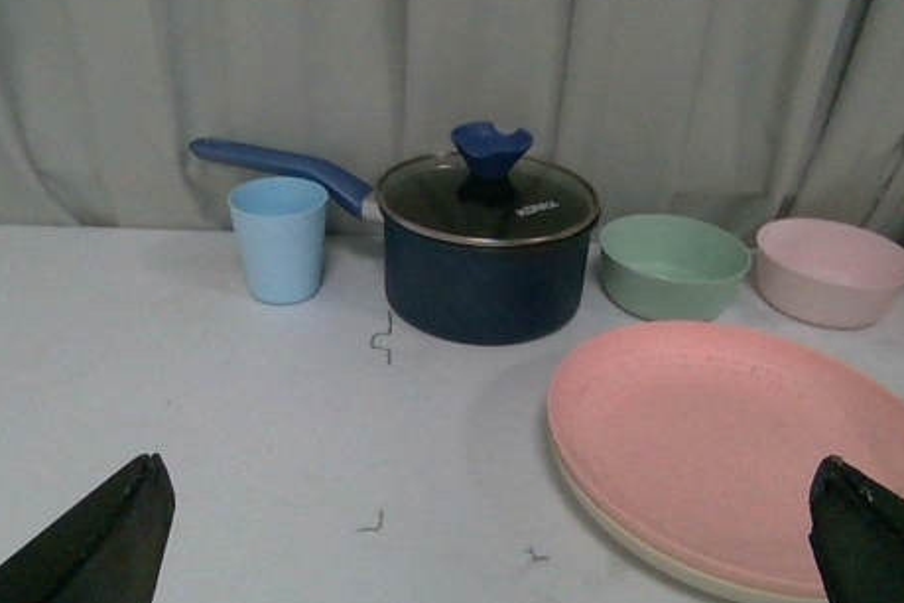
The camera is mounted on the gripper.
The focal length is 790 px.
(1) Is the pink plate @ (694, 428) located at the right of the gripper, in this picture?
Solution: Yep
(2) What is the projected distance from the fingertips to the pink plate along the approach direction (centimeters)? Leave out the unit.
Solution: 30.5
